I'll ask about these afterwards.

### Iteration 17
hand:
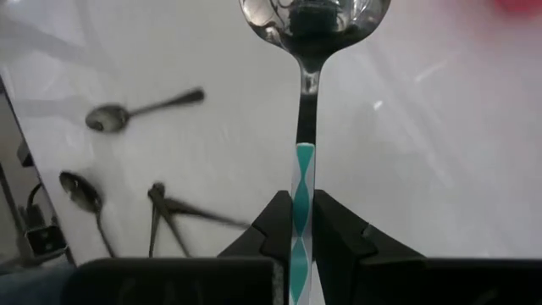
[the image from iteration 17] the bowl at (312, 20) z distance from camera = 3 inches

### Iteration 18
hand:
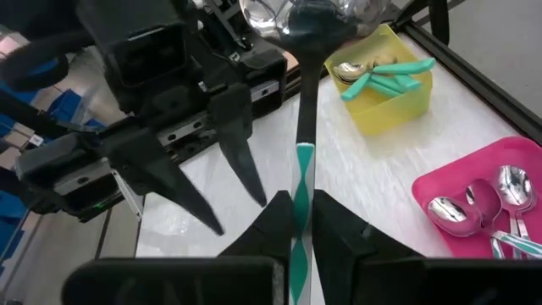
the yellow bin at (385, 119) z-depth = 17 inches
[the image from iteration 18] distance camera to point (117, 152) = 6 inches
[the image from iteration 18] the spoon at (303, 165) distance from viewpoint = 4 inches
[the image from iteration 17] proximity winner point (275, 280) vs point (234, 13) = point (275, 280)
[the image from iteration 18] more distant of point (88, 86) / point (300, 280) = point (88, 86)
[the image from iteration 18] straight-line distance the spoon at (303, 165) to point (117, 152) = 4 inches
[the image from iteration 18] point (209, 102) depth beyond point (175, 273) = 6 inches
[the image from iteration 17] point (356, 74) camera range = 10 inches
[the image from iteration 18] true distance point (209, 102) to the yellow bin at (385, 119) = 13 inches
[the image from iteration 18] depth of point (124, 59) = 6 inches
